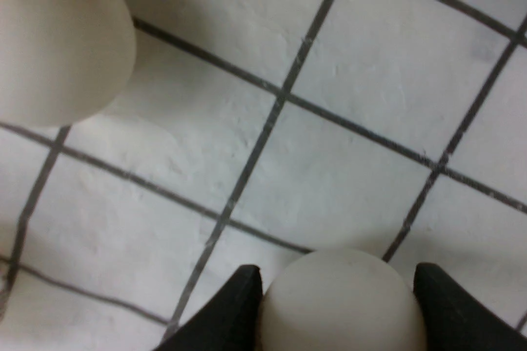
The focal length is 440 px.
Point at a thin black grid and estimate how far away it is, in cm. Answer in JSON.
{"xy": [484, 18], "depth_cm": 11.5}
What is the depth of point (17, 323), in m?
0.126
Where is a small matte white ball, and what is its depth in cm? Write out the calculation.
Pixel: (341, 306)
Endpoints: (263, 300), (415, 300)
Span in the image = 415 - 263 = 152 px
Actual span ≈ 3.5 cm
Depth = focal length · actual span / span in the image = 440 · 3.5 / 152 = 10.1 cm
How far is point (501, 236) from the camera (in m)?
0.128
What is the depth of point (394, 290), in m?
0.099
